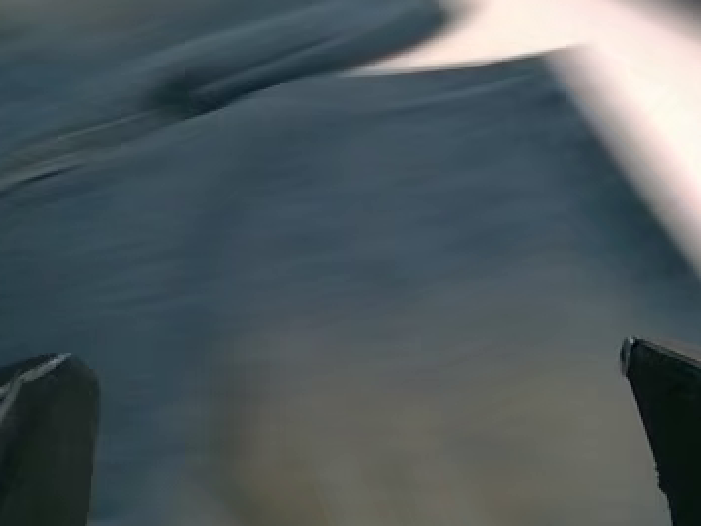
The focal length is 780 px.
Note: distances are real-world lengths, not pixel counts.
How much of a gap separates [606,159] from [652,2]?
14.3 cm

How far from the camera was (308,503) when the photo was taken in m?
0.187

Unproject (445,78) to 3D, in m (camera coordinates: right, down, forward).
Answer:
(0.037, -0.073, 0.312)

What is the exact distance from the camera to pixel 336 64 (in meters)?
0.300

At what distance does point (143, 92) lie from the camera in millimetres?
271

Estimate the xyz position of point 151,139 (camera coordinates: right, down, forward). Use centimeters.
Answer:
(-6.6, -4.1, 25.8)

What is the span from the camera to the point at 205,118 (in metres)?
0.268

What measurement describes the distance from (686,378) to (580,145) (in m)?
0.230

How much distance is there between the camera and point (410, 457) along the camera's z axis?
19.8cm

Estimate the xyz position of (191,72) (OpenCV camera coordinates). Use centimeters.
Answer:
(-5.8, -6.9, 28.2)

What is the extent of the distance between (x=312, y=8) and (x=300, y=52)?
28mm

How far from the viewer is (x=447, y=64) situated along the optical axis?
0.321 metres

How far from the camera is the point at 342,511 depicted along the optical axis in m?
0.187

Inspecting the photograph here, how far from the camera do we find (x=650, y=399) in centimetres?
9.8

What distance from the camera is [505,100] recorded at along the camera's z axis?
1.020 ft
